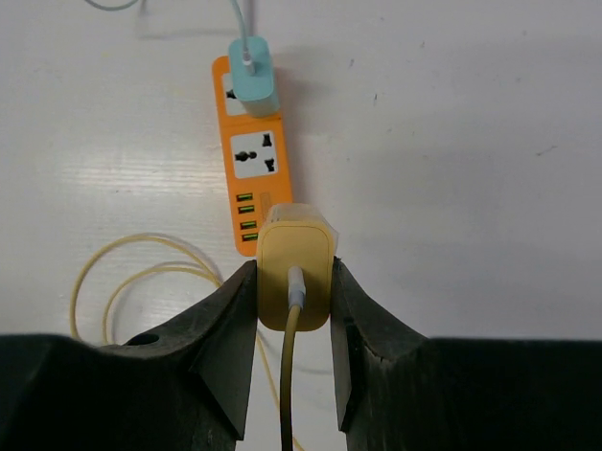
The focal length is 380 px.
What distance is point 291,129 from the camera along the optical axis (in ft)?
1.06

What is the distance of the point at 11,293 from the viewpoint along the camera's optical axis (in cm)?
33.5

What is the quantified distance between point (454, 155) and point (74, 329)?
1.195ft

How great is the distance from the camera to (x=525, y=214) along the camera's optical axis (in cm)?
31.5

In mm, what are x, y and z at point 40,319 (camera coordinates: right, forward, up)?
(-230, 334, -83)

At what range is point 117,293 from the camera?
1.086 feet

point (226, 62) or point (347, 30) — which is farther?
point (347, 30)

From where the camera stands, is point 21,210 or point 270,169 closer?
point 270,169

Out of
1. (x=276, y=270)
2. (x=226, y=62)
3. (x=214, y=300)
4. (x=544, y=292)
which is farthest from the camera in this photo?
(x=544, y=292)

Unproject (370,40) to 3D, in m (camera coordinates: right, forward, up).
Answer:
(0.060, 0.319, 0.159)

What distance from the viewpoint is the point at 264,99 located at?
253mm

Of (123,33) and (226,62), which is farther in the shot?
(123,33)

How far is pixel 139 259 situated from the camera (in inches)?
12.99

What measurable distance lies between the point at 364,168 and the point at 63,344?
0.990ft

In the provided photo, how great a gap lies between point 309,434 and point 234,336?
0.05 m

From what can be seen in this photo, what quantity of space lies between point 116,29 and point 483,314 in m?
0.40

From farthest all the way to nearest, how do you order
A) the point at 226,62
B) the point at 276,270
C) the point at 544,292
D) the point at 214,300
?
the point at 544,292
the point at 226,62
the point at 276,270
the point at 214,300

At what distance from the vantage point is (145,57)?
0.33 metres

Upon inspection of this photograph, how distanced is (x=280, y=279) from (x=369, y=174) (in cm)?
21.8

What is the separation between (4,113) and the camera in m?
0.33

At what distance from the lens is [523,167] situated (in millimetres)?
314

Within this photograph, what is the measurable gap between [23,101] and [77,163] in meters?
0.07

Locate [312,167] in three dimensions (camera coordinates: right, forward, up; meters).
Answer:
(0.010, 0.322, 0.050)
